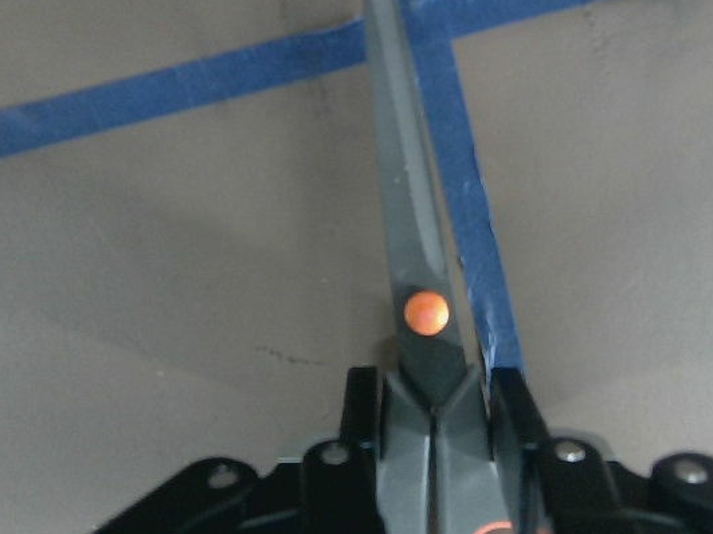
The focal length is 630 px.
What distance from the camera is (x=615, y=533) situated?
0.267ft

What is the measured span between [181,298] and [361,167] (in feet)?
0.180

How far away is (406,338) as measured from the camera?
141 mm

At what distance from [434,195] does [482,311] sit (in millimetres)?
38

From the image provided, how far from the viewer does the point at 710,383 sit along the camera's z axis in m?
0.166

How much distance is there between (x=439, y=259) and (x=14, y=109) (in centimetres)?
10.3

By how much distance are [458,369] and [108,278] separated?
8.7 cm

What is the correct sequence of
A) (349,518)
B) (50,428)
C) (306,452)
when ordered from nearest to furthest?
(349,518) → (306,452) → (50,428)

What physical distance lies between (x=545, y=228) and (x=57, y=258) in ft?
0.392

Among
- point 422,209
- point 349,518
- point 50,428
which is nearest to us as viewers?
point 349,518

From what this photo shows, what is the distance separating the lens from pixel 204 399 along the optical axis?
16.4 cm

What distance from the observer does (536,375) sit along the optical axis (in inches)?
6.49

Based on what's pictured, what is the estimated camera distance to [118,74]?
14.5 centimetres

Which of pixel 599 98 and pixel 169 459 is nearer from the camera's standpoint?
pixel 599 98

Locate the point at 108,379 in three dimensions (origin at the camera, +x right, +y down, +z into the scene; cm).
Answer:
(-6.2, 2.8, 16.2)

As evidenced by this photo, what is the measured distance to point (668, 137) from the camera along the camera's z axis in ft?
0.494

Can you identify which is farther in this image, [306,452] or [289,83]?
[289,83]

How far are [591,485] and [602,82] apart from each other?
9.5cm

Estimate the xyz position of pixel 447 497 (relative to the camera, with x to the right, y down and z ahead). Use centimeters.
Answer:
(2.0, 5.2, 14.1)

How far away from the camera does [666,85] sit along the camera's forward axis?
147 mm

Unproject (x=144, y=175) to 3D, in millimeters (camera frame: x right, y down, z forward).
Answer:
(-50, -22, 151)

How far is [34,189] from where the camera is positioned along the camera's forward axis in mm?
151
